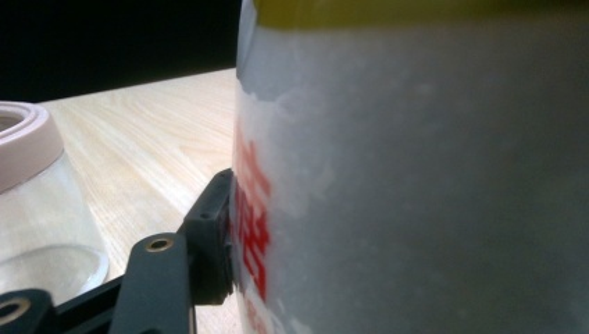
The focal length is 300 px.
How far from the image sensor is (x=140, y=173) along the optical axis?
27.0 cm

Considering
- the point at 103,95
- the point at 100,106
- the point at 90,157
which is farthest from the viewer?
the point at 103,95

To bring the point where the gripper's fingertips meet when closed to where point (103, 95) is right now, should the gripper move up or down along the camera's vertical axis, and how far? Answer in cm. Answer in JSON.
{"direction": "up", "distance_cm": 12.0}

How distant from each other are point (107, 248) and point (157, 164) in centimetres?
10.7

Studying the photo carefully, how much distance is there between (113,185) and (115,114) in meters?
0.19

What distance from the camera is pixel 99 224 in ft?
0.69

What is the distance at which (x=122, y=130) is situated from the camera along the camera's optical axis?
0.35 m

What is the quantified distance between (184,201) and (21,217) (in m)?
0.12

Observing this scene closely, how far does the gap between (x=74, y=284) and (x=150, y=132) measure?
0.23 metres

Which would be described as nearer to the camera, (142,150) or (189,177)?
(189,177)

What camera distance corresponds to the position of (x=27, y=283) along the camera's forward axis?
12.7 cm

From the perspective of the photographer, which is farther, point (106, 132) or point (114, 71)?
point (114, 71)

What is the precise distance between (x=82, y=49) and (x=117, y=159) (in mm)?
344

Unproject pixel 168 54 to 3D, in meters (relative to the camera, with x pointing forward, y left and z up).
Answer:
(0.610, 0.254, 0.227)

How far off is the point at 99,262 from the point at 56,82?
488 mm

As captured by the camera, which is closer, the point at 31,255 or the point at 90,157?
the point at 31,255

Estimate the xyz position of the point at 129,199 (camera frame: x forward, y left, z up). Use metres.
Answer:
(0.236, 0.129, -0.026)

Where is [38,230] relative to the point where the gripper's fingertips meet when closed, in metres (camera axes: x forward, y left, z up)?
(0.013, 0.116, -0.020)

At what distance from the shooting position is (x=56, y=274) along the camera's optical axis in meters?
0.14

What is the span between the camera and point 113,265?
0.18 meters

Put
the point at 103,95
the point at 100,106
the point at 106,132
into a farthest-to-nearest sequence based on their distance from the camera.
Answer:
the point at 103,95
the point at 100,106
the point at 106,132

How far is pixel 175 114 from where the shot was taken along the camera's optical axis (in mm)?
398

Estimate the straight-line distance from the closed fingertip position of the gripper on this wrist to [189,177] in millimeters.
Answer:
181

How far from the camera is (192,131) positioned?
1.150 ft

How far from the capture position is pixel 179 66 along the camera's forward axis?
2.073 ft

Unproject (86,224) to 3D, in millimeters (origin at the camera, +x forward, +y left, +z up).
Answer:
(152, 105, -29)
